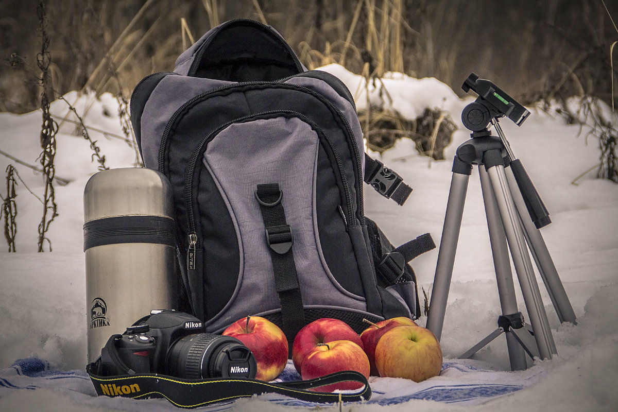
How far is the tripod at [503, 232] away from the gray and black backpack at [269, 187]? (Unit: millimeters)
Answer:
333 mm
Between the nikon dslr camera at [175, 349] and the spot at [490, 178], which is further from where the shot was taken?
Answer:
the spot at [490, 178]
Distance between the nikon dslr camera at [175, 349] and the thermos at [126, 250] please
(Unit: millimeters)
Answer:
188 mm
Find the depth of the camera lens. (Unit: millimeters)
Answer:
895 mm
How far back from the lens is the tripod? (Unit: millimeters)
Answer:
1115 mm
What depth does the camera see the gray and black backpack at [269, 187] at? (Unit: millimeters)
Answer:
1126 mm
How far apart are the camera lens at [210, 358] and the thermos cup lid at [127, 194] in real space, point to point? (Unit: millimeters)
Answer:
282 mm
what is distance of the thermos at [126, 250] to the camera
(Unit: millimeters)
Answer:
1052 mm
